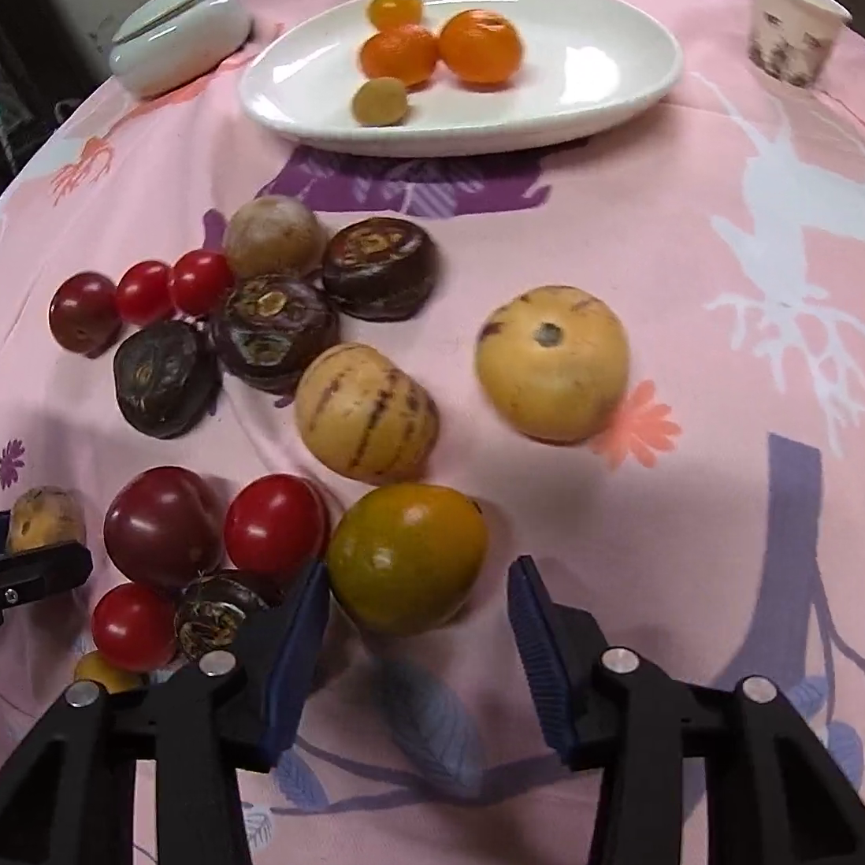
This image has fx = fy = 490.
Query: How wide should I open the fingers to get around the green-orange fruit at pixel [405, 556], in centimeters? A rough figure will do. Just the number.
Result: 4
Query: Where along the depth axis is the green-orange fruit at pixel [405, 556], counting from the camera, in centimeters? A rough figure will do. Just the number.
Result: 11
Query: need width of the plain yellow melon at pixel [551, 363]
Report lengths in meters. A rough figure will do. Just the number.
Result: 0.04
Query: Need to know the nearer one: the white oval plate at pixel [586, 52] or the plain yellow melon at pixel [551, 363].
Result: plain yellow melon
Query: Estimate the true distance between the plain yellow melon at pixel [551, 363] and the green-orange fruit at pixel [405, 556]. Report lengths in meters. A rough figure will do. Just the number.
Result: 0.06
